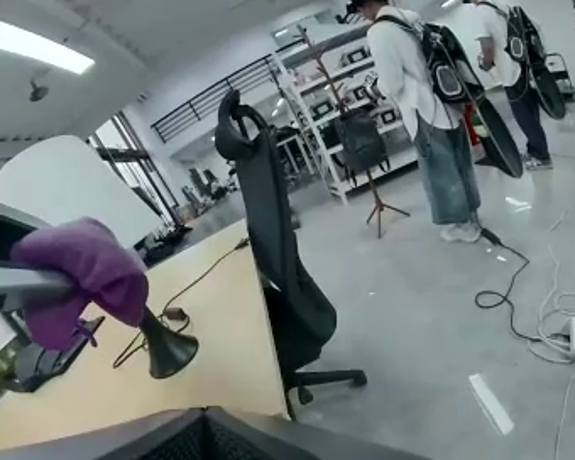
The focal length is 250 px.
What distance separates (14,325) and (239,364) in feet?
9.75

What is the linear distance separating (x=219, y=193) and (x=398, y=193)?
357.4 centimetres

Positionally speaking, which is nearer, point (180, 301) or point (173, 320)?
point (173, 320)

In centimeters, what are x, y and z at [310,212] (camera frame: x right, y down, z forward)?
(29.7, -23.1, 347.0)

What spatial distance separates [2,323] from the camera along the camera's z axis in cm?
138.0

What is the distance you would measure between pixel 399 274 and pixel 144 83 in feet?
13.00

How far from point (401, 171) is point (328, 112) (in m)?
1.15

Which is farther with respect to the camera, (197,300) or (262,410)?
(197,300)

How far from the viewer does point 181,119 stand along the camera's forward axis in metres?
4.94

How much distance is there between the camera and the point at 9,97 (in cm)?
150.8

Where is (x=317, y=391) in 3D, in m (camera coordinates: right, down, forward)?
(0.164, 0.683, 1.001)

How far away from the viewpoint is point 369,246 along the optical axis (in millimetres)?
2056

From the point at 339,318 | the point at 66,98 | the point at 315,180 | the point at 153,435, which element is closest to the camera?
the point at 153,435

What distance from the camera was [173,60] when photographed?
10.256 ft

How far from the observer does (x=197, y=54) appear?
128.18 inches

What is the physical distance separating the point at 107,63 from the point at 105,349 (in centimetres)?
333.1

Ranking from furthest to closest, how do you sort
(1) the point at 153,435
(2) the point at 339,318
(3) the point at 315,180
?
(3) the point at 315,180
(2) the point at 339,318
(1) the point at 153,435

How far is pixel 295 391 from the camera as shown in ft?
3.18

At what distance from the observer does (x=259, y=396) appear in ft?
0.76

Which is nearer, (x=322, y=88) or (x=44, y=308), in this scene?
(x=44, y=308)

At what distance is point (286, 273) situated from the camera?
0.65 m

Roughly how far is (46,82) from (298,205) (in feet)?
11.75

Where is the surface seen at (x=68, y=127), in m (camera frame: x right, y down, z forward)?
(-2.974, -1.678, 2.782)
